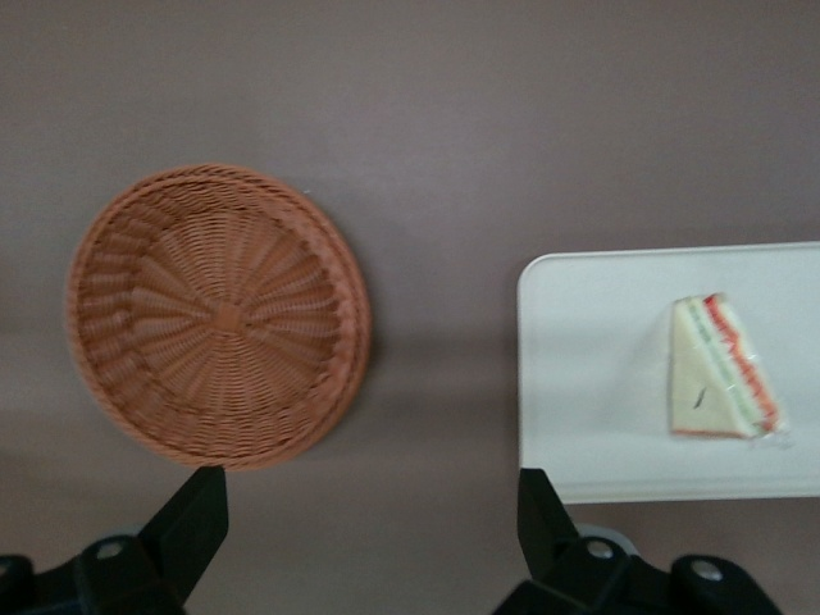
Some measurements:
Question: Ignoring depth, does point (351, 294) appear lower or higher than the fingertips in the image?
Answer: Higher.

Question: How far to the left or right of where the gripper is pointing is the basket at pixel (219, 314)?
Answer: 18.4 centimetres to the left.

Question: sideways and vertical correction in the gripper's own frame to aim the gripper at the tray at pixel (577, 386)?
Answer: 18.4 centimetres to the right and 8.0 centimetres down.

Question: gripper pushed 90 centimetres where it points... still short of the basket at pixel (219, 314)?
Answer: No.

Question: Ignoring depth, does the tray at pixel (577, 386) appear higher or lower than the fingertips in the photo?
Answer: Higher.

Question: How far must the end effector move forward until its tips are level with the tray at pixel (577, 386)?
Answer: 34.3 centimetres.

